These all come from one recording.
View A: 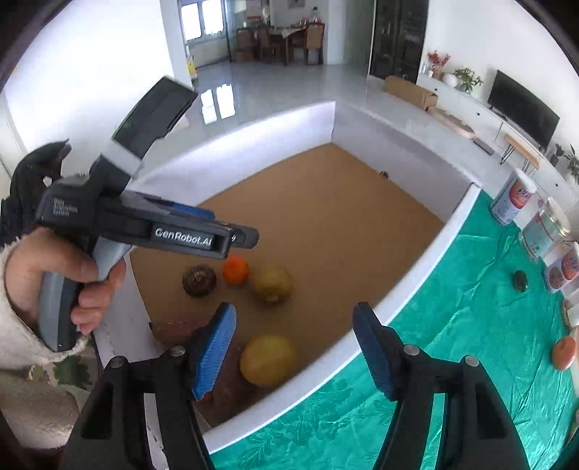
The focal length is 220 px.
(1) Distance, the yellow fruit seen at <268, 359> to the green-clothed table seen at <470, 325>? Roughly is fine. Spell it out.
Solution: twenty-six centimetres
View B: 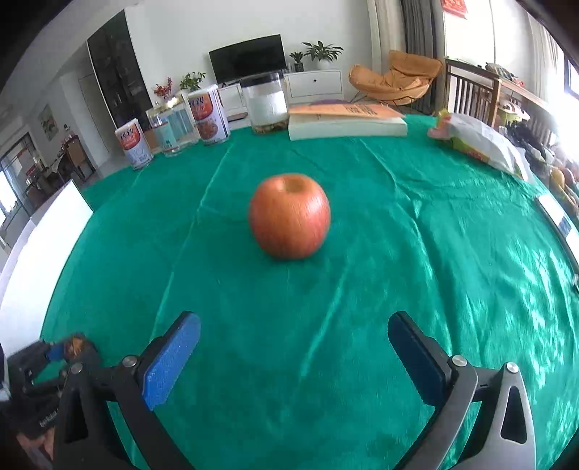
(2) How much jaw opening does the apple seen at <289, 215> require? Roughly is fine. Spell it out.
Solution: six centimetres
